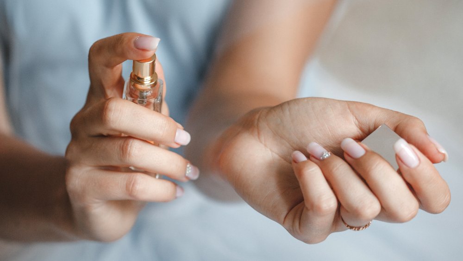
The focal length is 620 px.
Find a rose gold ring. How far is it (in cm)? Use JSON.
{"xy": [356, 227], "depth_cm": 30.4}
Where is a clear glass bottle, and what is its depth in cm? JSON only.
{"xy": [144, 90], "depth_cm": 30.5}
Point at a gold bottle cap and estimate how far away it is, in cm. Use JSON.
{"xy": [144, 72], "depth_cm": 29.6}
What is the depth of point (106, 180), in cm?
32.9
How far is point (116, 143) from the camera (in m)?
0.312
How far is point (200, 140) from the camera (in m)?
0.437
